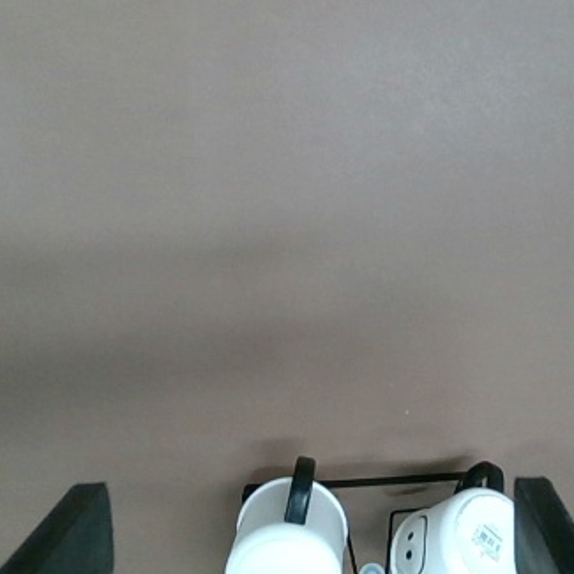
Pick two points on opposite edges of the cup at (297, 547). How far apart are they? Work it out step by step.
Actual span ≈ 8.1 cm
Opposite edges: (235, 541), (344, 553)
Span in the image = √((344 - 235)² + (553 - 541)²) = 110 px
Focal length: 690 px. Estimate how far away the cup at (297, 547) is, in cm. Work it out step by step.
Depth = focal length × actual span / span in the image = 690 × 8.1 / 110 = 50.8 cm
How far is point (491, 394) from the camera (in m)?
0.642
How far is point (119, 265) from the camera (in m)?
0.614
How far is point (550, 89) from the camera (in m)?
0.601
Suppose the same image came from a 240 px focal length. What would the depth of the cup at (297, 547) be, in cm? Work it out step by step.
Depth = focal length × actual span / span in the image = 240 × 8.1 / 110 = 17.7 cm
